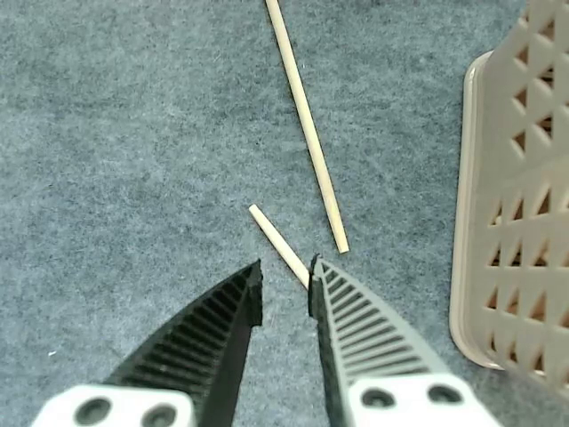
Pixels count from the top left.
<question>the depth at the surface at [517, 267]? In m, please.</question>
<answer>0.129 m, roughly.</answer>
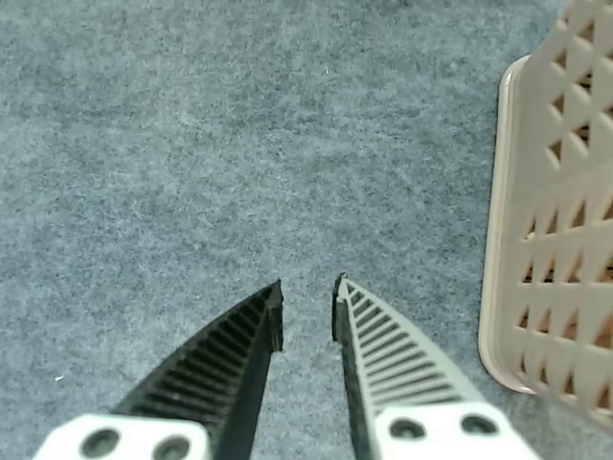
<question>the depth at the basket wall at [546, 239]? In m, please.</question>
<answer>0.138 m, roughly.</answer>
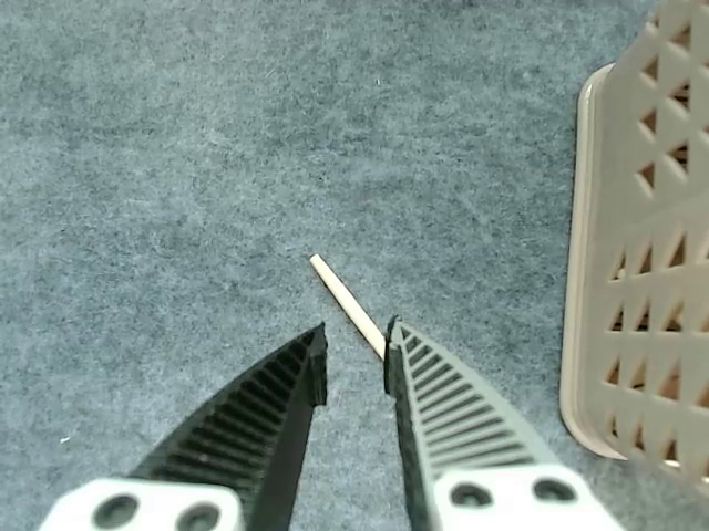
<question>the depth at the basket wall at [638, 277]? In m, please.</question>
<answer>0.135 m, roughly.</answer>
